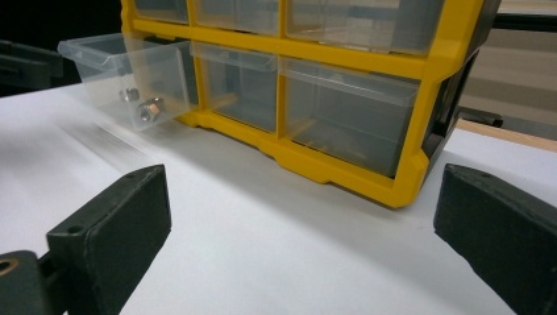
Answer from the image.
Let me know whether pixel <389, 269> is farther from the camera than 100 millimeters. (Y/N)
Y
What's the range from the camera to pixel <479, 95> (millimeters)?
~1205 millimeters
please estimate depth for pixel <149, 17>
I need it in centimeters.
~35.0 centimeters
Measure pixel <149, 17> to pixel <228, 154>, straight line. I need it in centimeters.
~20.4 centimeters
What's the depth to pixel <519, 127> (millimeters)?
~1335 millimeters
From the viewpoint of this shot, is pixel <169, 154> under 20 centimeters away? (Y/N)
N
